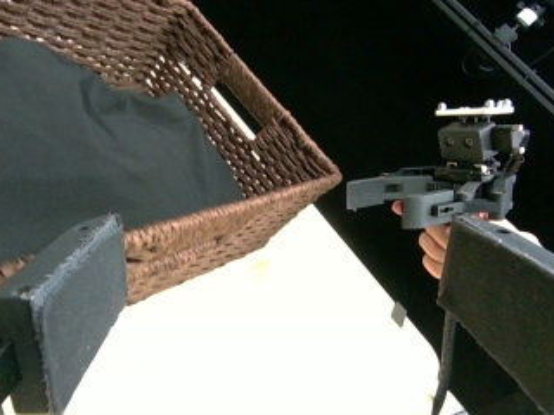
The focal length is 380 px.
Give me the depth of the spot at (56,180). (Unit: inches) About 9.1 in.
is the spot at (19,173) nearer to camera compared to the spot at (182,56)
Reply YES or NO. YES.
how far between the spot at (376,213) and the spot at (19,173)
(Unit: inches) About 46.5 in.
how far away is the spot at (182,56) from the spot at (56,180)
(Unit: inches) About 9.7 in.
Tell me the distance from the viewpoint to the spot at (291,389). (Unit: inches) About 12.6 in.
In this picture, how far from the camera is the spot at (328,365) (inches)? About 14.6 in.
